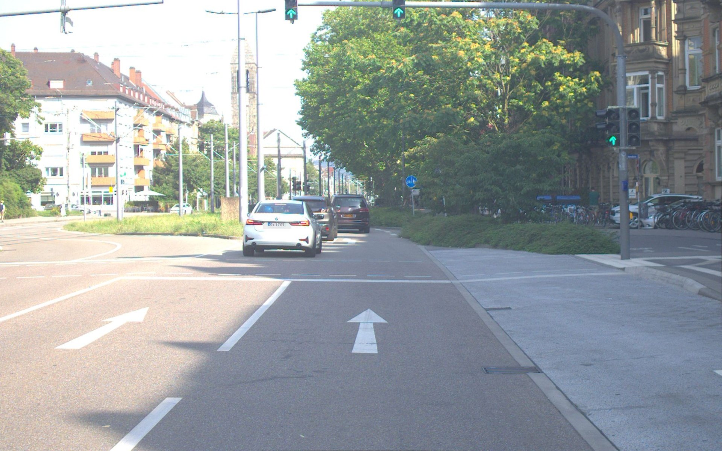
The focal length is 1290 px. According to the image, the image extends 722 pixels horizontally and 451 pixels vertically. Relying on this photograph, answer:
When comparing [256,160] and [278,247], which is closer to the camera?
[278,247]

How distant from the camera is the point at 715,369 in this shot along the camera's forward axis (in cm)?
1110

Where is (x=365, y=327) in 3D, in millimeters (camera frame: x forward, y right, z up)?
(15094, 79, -1235)

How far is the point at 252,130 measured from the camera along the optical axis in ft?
160

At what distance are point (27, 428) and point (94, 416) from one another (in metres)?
0.51

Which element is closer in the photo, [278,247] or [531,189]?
[278,247]

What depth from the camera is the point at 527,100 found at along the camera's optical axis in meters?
69.0

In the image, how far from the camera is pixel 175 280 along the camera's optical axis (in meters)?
22.2

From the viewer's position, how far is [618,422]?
29.2 feet

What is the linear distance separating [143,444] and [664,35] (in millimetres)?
58743

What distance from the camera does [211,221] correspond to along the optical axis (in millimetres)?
55839

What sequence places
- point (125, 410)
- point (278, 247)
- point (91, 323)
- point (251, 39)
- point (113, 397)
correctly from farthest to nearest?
point (251, 39) > point (278, 247) > point (91, 323) > point (113, 397) > point (125, 410)

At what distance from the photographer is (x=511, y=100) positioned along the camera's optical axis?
68.3m

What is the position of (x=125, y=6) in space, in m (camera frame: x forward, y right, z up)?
(27.09, -4.89, 4.48)

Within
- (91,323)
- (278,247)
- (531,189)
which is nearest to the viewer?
(91,323)

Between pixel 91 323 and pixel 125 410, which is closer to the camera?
pixel 125 410

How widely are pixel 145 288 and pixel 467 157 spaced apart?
26093 millimetres

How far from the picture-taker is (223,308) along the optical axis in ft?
56.3

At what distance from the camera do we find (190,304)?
17742 mm

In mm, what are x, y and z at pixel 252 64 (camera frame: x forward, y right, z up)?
(48613, -3994, 5851)

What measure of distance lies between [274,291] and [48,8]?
10367 mm

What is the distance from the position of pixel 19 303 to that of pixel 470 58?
49239 mm

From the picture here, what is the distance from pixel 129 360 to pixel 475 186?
29.0 metres
